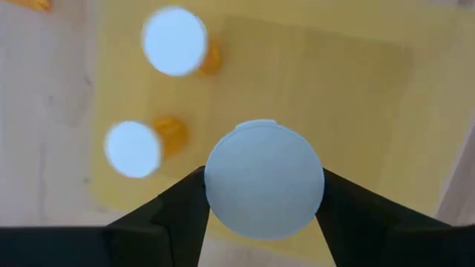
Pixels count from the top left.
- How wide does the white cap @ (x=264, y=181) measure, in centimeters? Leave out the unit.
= 4.6
